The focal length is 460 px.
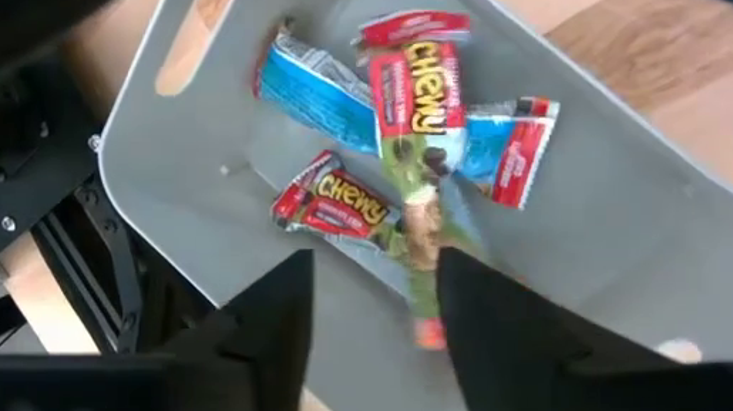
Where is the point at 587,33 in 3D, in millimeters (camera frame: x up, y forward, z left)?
(66, 178, -84)

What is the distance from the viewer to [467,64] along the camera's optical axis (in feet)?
0.629

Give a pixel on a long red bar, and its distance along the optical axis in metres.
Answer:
(419, 103), 0.159 metres

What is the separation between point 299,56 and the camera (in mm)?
188

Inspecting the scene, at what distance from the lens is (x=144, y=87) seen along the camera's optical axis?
16.0cm

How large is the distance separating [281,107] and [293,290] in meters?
0.136

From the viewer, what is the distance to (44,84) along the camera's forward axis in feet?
0.770

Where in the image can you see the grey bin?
(618,216)

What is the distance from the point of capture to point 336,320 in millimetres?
187

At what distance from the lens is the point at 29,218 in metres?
0.272

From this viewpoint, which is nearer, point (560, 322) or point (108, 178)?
point (560, 322)

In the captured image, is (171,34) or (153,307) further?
(153,307)

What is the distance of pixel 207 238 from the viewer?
181mm

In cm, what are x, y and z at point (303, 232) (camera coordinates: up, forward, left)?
(-1.2, 21.2, 2.9)

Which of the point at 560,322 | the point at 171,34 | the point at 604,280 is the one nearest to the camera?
the point at 560,322

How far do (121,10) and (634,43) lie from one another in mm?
244

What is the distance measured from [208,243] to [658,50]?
18.5cm

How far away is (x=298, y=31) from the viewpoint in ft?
0.649

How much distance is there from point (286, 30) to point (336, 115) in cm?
4.3
